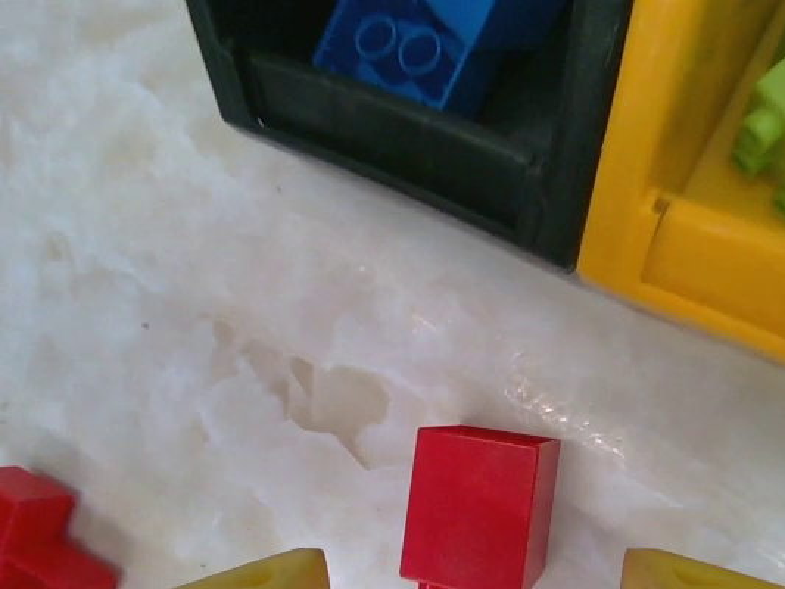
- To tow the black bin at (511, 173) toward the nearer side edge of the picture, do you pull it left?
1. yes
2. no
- 2. no
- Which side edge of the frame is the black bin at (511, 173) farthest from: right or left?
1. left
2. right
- 1. left
